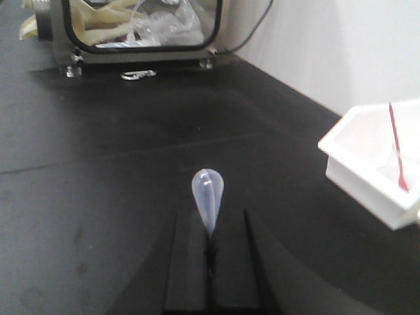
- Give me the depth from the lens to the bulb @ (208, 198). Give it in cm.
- around 11.9 cm
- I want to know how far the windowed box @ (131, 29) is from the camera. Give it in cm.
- around 86.2 cm
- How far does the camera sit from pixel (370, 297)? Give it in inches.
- around 13.6 in
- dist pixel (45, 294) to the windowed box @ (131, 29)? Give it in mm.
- around 714 mm
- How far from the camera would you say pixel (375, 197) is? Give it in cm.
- around 45.0 cm
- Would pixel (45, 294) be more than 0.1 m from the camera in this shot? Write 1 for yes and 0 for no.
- 1
